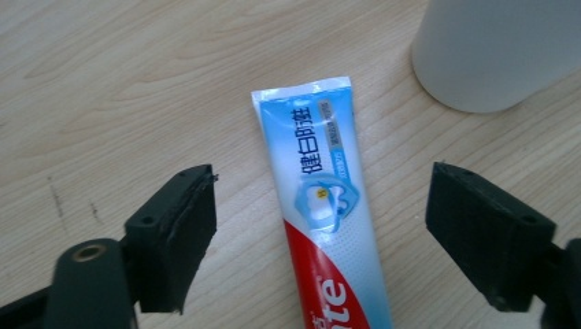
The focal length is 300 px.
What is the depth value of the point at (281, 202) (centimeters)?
15.1

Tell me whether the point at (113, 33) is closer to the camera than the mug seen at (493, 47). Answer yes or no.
no

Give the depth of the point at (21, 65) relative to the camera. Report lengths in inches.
8.5

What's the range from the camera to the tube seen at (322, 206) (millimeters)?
143

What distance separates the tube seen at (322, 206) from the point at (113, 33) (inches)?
7.7

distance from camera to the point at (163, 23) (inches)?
8.2

